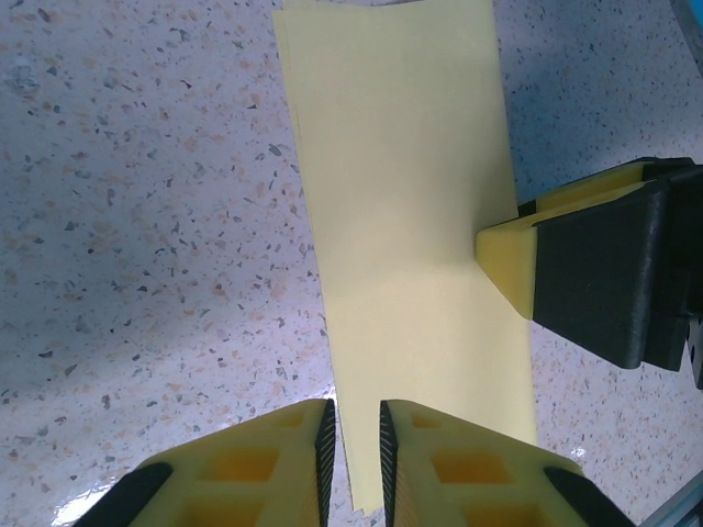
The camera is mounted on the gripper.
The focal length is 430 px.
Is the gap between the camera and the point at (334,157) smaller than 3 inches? no
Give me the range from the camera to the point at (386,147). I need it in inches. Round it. I'd estimate 7 inches.
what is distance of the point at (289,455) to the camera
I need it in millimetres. The camera is 66 millimetres from the point at (289,455).
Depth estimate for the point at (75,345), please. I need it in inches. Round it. 5 inches from the camera.
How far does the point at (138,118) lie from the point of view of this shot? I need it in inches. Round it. The depth is 5 inches.
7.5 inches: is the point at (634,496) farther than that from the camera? yes
